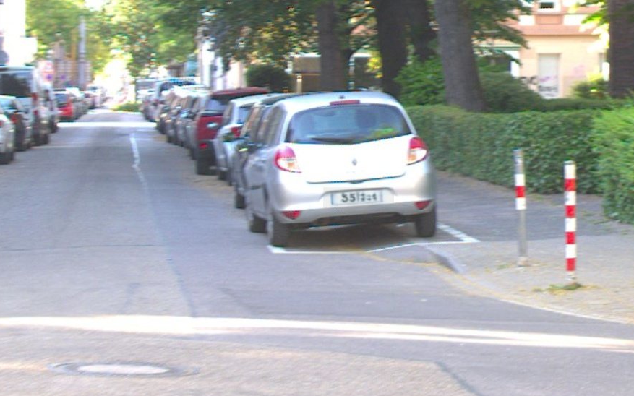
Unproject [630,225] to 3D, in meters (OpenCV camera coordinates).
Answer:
(3.18, 0.28, 25.13)

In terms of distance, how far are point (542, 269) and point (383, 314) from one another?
416 cm

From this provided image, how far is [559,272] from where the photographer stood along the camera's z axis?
67.1 ft

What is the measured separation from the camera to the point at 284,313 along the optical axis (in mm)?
16501

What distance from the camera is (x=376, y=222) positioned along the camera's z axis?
24804 millimetres

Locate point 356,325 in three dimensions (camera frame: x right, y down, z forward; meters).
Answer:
(0.25, 0.79, 15.56)

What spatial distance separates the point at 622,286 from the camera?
19190 millimetres

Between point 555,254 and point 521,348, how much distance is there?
716 cm

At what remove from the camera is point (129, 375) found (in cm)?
1222

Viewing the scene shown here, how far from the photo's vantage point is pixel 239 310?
1663cm

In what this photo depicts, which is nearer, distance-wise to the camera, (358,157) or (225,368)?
(225,368)

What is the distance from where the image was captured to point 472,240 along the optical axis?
23824 millimetres

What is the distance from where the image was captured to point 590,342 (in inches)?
594

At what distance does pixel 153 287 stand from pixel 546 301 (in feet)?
9.55

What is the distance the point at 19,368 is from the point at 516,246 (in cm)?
1080

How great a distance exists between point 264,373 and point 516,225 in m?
13.6

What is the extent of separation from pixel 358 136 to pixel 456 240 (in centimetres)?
143

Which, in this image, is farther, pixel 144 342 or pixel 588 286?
pixel 588 286

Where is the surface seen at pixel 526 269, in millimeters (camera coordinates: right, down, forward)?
(1763, 596, 20846)

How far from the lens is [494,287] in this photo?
771 inches

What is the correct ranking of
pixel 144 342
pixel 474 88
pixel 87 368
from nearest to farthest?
pixel 87 368 → pixel 144 342 → pixel 474 88

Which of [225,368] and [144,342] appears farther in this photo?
[144,342]

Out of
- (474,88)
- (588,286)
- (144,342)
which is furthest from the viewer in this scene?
(474,88)
